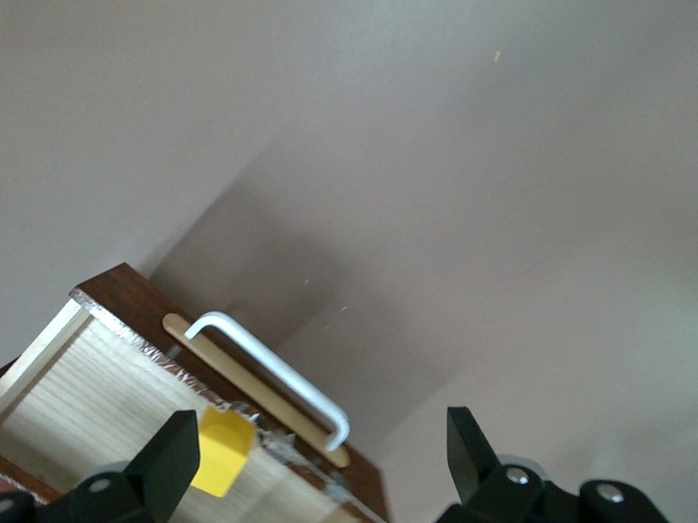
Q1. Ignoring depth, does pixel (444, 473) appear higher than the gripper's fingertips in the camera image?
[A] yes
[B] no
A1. B

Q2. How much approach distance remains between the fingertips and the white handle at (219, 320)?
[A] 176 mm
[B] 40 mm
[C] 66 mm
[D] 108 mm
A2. A

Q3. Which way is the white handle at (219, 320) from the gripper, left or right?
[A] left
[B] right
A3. A

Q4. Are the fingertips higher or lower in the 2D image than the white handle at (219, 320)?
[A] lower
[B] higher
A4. A

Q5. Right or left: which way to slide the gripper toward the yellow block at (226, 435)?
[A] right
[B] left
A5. B

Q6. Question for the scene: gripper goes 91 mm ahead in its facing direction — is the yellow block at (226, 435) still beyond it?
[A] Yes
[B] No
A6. A

